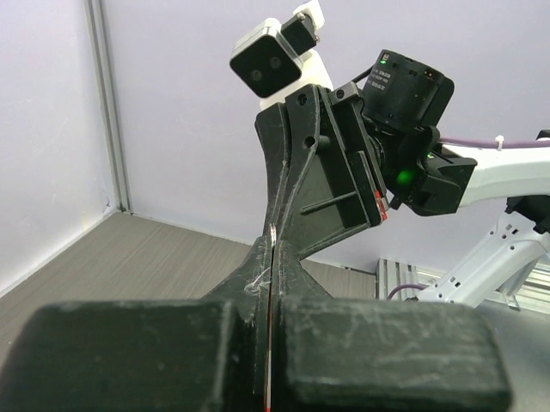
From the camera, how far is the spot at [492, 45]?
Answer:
I'd say 57.7 cm.
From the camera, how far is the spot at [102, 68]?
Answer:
I'd say 76.9 cm.
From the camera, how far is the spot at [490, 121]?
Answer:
I'd say 63.1 cm.
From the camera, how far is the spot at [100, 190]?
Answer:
I'd say 87.4 cm.
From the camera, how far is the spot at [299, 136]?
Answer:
I'd say 21.1 cm.
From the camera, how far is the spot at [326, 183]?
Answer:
I'd say 21.5 cm.
